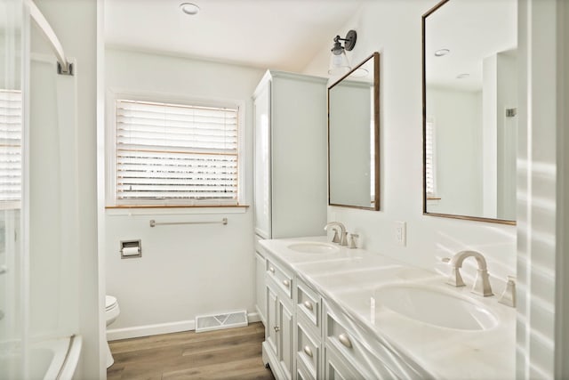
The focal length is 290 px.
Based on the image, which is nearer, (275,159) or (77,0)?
(77,0)

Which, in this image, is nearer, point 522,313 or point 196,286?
point 522,313

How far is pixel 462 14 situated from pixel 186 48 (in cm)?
205

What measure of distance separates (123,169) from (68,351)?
1.60 metres

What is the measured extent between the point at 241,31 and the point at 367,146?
1287 millimetres

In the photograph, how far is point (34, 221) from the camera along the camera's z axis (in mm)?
1232

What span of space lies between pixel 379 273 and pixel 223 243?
1.75m

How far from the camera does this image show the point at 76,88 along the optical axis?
1.32 metres

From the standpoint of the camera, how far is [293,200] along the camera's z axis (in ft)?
7.82

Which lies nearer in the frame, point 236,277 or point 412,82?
point 412,82

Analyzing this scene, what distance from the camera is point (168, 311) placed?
2.58m

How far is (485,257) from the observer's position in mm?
1122

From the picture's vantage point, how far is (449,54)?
1.29m

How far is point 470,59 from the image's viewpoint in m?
1.21

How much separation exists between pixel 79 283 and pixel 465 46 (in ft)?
6.50

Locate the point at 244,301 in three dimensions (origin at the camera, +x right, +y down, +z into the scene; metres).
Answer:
(-0.38, 1.07, 2.80)

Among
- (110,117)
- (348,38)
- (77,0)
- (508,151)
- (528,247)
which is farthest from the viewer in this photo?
(110,117)

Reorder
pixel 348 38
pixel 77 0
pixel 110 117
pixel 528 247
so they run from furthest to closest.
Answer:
1. pixel 110 117
2. pixel 348 38
3. pixel 77 0
4. pixel 528 247

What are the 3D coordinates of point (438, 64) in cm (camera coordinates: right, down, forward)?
(71, -58, 134)

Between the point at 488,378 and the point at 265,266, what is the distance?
185 cm

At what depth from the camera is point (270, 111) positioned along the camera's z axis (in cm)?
230

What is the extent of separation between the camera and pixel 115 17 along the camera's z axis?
2.02 meters

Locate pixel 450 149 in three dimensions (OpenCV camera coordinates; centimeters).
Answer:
(73, -18, 129)
